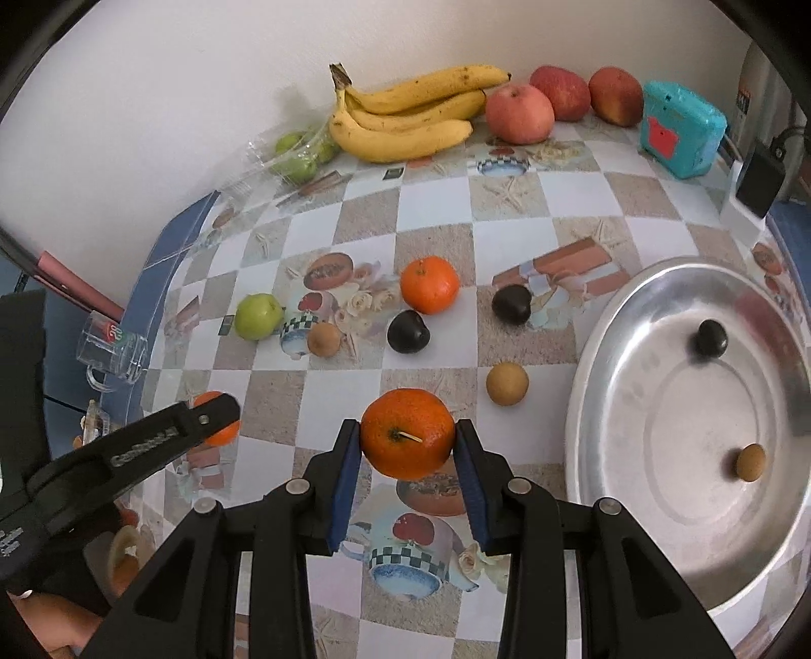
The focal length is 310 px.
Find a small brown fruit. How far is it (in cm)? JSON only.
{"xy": [325, 337], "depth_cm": 22.4}
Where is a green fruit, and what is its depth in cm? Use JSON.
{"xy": [260, 312], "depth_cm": 24.5}
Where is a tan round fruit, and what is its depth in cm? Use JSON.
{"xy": [508, 380], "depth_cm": 16.8}
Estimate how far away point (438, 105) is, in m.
0.284
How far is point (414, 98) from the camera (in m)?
0.275
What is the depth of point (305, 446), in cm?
21.8
